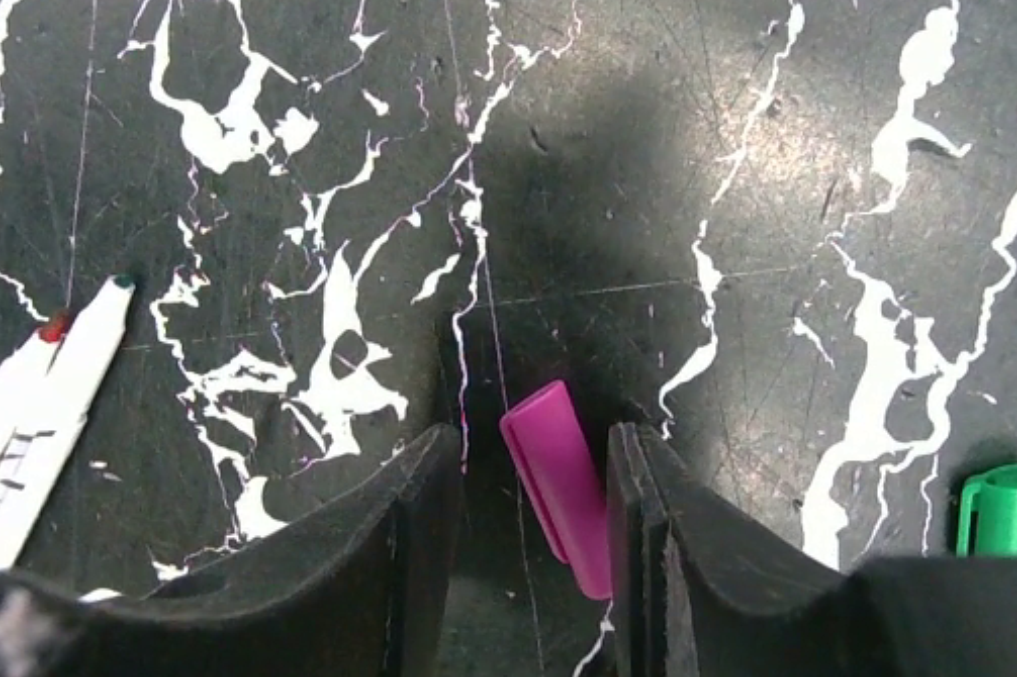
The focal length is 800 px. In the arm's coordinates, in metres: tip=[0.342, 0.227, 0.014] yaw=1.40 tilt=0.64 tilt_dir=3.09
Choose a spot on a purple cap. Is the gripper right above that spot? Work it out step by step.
Purple cap: at (559, 488)
Spot straight below the gripper: (532, 438)
Gap right in the image ≈ 0.005 m
Gap up in the image ≈ -0.008 m
Image right, in the arm's axes = (cos(yaw), sin(yaw)) = (cos(1.40), sin(1.40)) = (0.170, 0.985)
Image up, in the arm's axes = (-sin(yaw), cos(yaw)) = (-0.985, 0.170)
Move = gap right × image right + gap up × image up = 0.005 × (0.170, 0.985) + (-0.008) × (-0.985, 0.170) = (0.009, 0.004) m
Target = tip + move = (0.342, 0.227) + (0.009, 0.004) = (0.351, 0.231) m
Length of the move = √(0.009² + 0.004²) = 0.010 m
Lined up (within 0.02 m)? 0.010 < 0.02, so yes
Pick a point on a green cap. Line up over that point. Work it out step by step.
Green cap: at (1003, 508)
Spot straight below the gripper: (532, 438)
Gap right in the image ≈ 0.086 m
Gap up in the image ≈ -0.009 m
Image right, in the arm's axes = (cos(yaw), sin(yaw)) = (cos(1.40), sin(1.40)) = (0.170, 0.985)
Image up, in the arm's axes = (-sin(yaw), cos(yaw)) = (-0.985, 0.170)
Move = gap right × image right + gap up × image up = 0.086 × (0.170, 0.985) + (-0.009) × (-0.985, 0.170) = (0.023, 0.083) m
Target = tip + move = (0.342, 0.227) + (0.023, 0.083) = (0.365, 0.310) m
Length of the move = √(0.023² + 0.083²) = 0.086 m
Lined up to begin with (within 0.02 m)? 0.086 ≥ 0.02, so no
